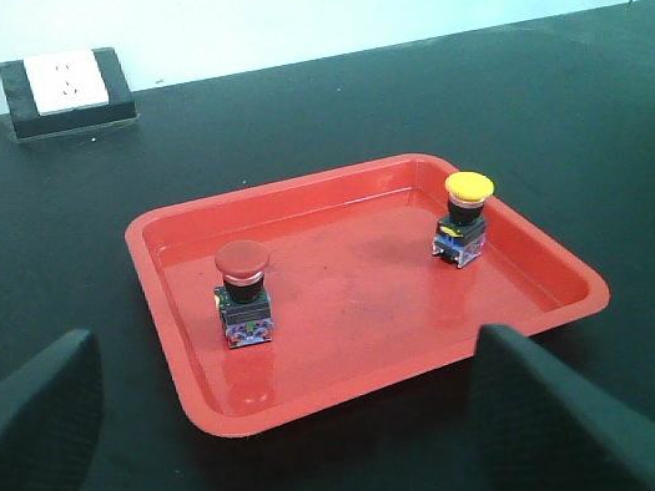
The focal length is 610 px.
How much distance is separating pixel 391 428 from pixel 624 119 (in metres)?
0.592

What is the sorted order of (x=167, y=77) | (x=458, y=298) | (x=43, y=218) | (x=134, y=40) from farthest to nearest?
1. (x=167, y=77)
2. (x=134, y=40)
3. (x=43, y=218)
4. (x=458, y=298)

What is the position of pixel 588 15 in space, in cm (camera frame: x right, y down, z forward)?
(49.0, -43.5, 118.1)

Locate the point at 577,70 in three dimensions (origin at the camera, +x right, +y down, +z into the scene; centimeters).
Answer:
(37.6, -26.5, 94.7)

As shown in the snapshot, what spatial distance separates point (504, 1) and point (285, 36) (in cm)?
43.6

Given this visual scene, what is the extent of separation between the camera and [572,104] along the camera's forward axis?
84.5 cm

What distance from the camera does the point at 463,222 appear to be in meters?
0.525

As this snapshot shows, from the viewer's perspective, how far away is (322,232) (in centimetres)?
58.7

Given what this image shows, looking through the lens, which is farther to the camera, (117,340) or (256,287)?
(117,340)

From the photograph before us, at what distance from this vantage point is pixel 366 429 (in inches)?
16.18

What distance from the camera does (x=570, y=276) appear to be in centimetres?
50.5

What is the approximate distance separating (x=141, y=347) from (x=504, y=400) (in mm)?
399

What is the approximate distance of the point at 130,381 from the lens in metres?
0.434

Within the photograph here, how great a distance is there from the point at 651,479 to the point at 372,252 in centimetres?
48.8

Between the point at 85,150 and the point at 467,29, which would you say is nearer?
the point at 85,150

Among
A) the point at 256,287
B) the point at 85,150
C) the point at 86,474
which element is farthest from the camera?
the point at 85,150

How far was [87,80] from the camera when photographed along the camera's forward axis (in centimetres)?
76.8

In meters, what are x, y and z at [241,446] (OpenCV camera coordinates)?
(-0.054, 0.127, 0.396)

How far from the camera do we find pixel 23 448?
7.7 cm

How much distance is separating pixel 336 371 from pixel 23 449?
37.7 cm

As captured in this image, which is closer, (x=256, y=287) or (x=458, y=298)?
(x=256, y=287)

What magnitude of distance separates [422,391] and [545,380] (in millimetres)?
349

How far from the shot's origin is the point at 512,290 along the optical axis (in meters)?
0.525
